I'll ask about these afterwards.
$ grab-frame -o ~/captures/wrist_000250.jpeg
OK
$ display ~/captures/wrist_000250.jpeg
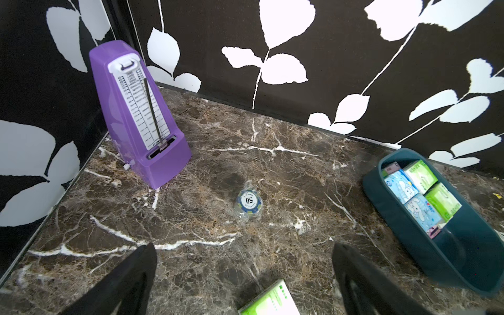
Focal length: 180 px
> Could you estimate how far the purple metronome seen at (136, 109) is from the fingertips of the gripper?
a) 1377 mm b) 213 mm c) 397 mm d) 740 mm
b) 213 mm
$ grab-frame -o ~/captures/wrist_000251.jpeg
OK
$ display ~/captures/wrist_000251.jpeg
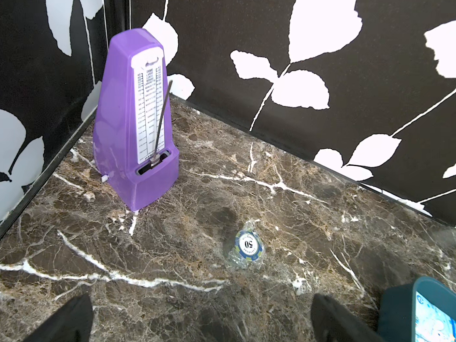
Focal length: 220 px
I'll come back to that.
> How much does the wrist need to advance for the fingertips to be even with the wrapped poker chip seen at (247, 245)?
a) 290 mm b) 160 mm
b) 160 mm
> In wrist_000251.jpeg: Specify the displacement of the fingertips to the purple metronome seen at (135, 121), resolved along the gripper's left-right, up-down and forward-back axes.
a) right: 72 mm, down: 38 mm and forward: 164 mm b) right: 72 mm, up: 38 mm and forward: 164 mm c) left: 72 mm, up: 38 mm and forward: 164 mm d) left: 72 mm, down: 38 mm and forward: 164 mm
c) left: 72 mm, up: 38 mm and forward: 164 mm
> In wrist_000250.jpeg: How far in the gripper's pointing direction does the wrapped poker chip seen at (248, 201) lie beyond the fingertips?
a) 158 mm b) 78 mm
a) 158 mm
